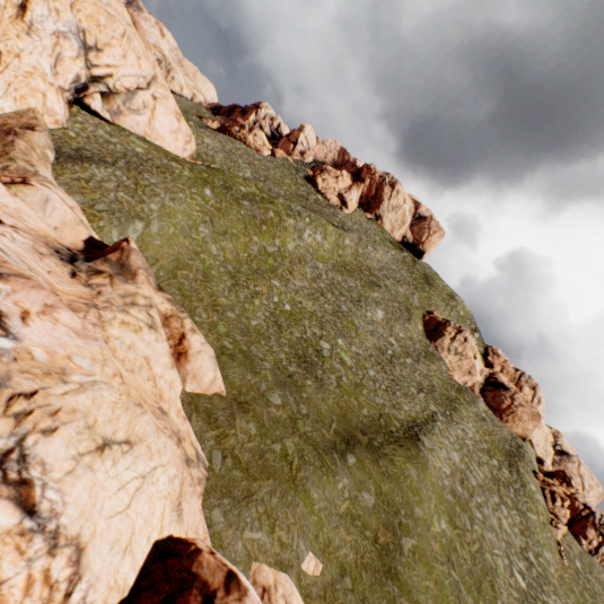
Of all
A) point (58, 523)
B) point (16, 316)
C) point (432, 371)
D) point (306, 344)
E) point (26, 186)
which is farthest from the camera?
point (432, 371)

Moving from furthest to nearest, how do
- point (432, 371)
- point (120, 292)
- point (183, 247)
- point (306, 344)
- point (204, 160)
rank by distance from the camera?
point (204, 160) → point (432, 371) → point (306, 344) → point (183, 247) → point (120, 292)

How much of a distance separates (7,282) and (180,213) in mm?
24177

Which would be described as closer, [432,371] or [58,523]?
[58,523]

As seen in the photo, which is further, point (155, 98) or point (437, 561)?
point (155, 98)

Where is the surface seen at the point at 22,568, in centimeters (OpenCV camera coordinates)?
(-594, 566, 732)

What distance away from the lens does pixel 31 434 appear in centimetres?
784

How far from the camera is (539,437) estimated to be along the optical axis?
71.8 m

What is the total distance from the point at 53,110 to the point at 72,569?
33.6m

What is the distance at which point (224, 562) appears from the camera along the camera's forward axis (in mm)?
9693

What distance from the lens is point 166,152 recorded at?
130 ft

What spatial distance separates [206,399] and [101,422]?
1139cm

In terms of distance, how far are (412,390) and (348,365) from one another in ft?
32.2

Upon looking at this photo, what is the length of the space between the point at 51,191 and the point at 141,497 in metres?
19.8

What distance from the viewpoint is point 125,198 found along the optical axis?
93.0ft

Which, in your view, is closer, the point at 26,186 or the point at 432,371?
the point at 26,186

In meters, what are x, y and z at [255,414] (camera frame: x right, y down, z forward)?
(-2.86, 7.06, 22.04)

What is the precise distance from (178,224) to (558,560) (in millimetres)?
48451

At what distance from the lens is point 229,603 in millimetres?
8648

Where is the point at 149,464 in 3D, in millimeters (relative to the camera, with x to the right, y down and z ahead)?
(-4512, 4839, 10422)

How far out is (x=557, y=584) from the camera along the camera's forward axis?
99.9 ft

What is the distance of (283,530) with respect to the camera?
16427 millimetres

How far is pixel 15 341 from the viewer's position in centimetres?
888
